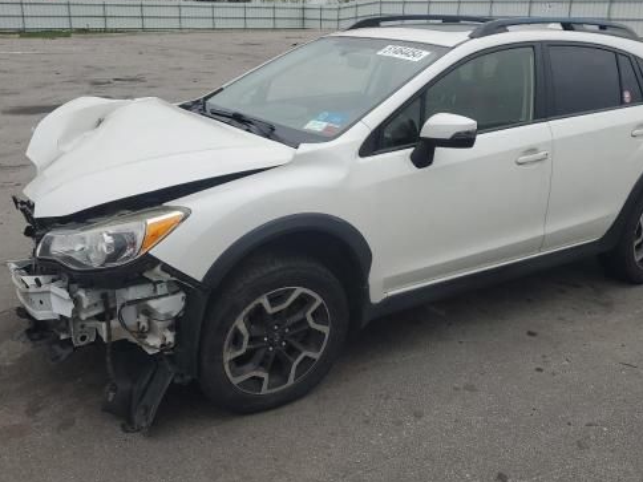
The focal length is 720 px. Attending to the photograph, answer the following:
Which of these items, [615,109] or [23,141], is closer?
[615,109]

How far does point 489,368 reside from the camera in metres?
3.75

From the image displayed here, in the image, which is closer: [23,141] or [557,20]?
[557,20]

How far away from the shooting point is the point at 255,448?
3.10m

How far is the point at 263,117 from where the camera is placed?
386 centimetres

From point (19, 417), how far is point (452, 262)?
7.23ft

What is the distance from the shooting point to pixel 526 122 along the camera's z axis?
13.0 ft

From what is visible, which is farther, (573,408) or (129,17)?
(129,17)

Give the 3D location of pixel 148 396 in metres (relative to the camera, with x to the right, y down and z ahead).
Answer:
(-0.73, 0.65, 3.07)

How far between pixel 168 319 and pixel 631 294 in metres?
3.21

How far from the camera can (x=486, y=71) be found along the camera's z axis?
12.6 feet

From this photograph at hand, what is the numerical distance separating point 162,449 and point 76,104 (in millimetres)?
2254

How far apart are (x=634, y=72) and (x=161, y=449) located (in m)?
3.68

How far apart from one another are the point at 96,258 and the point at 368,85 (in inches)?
66.1

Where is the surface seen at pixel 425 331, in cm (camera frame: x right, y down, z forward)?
(61, 53, 417)

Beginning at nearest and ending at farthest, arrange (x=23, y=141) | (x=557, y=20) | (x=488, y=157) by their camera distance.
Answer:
1. (x=488, y=157)
2. (x=557, y=20)
3. (x=23, y=141)

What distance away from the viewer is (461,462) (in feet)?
9.86

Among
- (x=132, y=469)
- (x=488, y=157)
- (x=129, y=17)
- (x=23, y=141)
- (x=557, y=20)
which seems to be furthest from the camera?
(x=129, y=17)

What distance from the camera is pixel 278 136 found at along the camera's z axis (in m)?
3.52

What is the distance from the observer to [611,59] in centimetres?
449

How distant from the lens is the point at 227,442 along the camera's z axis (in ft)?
10.3

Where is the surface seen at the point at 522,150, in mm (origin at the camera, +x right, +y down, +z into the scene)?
(1103, -495, 3867)

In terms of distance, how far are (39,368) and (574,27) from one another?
12.3 feet
